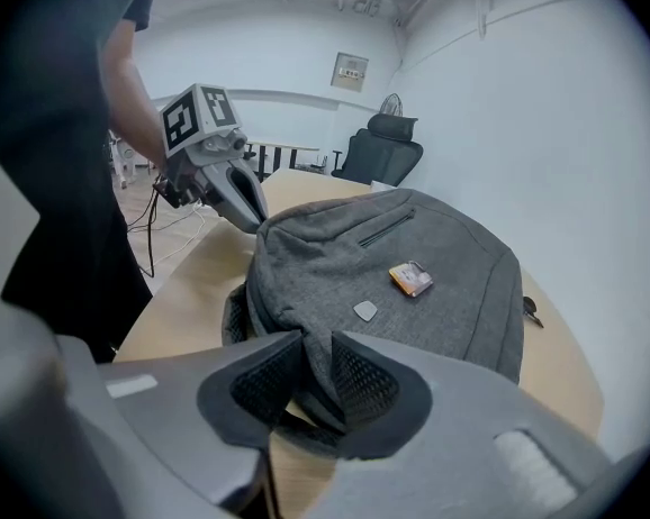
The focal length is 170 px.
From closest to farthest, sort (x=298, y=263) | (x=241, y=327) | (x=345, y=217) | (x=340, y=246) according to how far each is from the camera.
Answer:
(x=241, y=327) < (x=298, y=263) < (x=340, y=246) < (x=345, y=217)

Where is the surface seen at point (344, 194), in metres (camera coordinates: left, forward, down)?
(-0.063, 0.505, -0.201)

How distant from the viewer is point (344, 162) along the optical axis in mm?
2405

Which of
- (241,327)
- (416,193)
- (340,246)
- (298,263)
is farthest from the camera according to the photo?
(416,193)

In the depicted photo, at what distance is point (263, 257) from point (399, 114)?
1473 mm

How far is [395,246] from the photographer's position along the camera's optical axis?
227 millimetres

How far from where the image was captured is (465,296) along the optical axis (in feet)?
0.602

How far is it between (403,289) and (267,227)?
15.4 cm

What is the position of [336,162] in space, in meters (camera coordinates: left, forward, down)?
(-0.186, 2.283, -1.438)

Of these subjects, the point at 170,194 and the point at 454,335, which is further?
the point at 170,194

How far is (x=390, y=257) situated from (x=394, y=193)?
182 millimetres

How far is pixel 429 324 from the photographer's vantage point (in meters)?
0.151

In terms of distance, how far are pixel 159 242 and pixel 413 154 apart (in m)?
1.973

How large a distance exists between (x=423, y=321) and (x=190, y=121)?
0.306 meters

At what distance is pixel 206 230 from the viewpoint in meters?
1.344

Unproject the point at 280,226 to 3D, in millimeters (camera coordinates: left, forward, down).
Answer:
(44, 161, -32)

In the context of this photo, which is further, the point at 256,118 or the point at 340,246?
the point at 256,118

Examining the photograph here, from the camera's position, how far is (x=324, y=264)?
0.161m

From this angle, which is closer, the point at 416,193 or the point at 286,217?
the point at 286,217

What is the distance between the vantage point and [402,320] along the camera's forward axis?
0.494ft

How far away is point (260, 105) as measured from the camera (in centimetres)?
187.8

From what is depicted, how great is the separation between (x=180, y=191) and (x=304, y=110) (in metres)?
2.783

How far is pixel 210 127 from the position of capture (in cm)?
12.2
